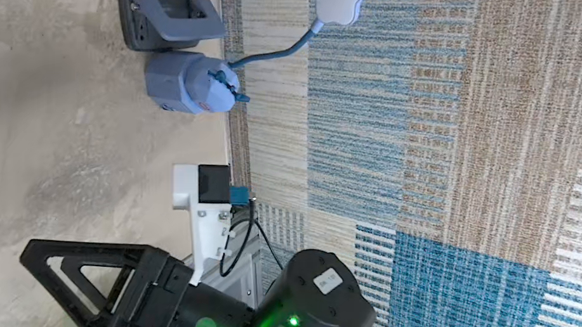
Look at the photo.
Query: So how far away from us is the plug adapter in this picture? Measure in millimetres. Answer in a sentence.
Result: The plug adapter lies at roughly 439 millimetres from the camera.
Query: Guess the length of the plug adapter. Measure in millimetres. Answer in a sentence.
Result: Based on the photo, the length of the plug adapter is estimated at 104 millimetres.
